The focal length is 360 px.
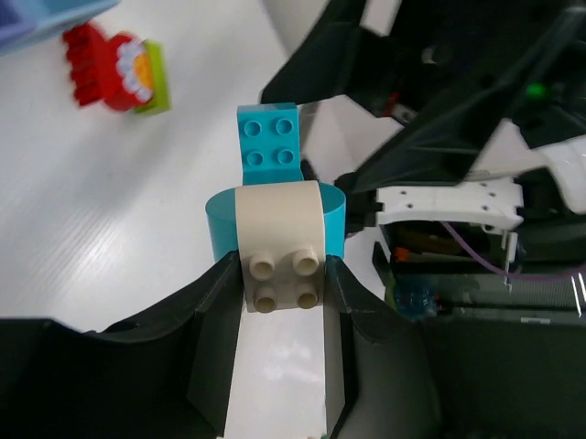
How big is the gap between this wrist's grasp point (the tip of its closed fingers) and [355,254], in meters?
0.754

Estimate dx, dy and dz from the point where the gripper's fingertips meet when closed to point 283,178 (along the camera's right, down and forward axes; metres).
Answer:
(0.002, -0.036, 0.006)

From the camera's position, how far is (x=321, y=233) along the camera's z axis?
13.1 cm

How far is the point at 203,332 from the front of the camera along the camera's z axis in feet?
0.280

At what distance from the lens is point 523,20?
16.4cm

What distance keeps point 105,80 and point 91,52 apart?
2.3cm

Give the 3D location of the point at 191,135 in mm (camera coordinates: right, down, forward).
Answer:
(-120, -103, 425)

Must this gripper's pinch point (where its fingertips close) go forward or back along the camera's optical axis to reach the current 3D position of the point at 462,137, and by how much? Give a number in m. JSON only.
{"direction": "forward", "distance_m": 0.054}

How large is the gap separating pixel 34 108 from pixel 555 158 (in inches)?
19.13

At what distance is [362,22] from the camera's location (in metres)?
0.241

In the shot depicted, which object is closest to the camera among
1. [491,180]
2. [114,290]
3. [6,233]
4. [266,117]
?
[266,117]

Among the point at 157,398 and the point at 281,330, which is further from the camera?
the point at 281,330

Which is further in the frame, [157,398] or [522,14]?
[522,14]

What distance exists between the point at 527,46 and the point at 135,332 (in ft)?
0.646

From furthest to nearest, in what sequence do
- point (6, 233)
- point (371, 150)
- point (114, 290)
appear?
1. point (371, 150)
2. point (114, 290)
3. point (6, 233)

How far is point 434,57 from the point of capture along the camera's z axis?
215mm

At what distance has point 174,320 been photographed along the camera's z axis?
0.080 m

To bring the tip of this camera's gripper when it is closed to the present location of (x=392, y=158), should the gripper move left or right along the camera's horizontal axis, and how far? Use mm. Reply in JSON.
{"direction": "right", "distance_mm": 58}

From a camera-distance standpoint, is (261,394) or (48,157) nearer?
(48,157)

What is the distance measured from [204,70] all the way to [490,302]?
170.90 inches

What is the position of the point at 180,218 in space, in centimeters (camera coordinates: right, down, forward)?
(-12.5, -0.5, 40.0)

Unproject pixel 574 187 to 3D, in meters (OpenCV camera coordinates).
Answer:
(0.319, -0.041, 0.403)

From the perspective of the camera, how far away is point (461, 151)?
0.663ft

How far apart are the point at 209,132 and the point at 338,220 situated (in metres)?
0.346

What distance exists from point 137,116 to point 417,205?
0.380 meters

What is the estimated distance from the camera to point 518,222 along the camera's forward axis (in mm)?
484

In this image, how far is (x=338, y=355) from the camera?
0.269 feet
